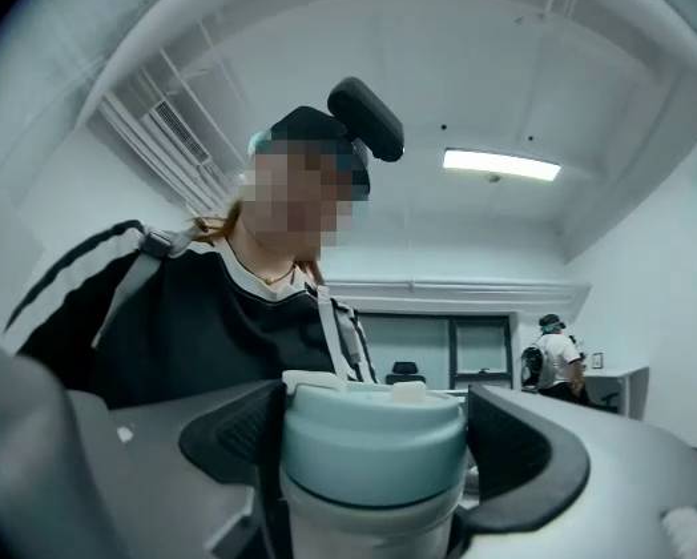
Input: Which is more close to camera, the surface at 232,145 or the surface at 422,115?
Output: the surface at 422,115
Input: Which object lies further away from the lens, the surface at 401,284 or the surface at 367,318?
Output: the surface at 367,318
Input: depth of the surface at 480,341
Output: 249 cm
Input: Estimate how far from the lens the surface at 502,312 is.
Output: 233 cm
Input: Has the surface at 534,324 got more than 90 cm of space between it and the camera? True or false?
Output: true
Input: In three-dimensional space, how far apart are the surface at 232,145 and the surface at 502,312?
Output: 457 cm
